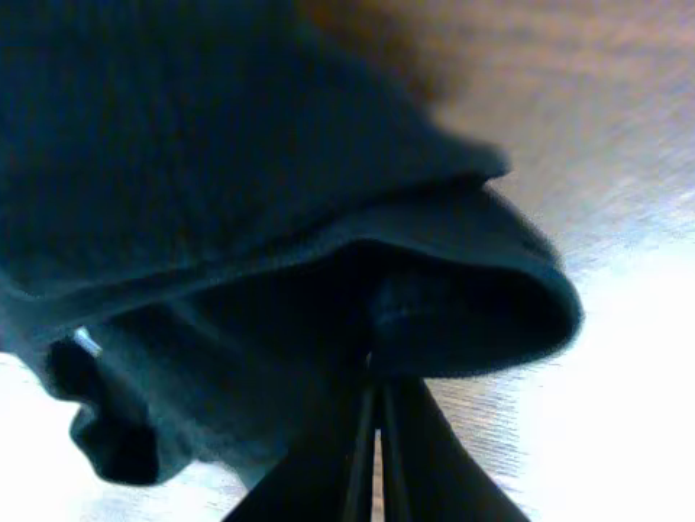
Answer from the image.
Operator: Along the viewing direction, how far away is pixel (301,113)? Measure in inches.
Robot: 4.6 in
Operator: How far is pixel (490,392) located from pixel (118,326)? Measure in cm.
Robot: 12.3 cm
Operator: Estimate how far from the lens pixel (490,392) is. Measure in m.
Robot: 0.155 m
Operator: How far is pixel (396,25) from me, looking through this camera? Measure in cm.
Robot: 12.1 cm
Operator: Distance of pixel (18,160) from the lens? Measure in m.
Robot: 0.132 m
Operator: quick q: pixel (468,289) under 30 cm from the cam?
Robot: yes
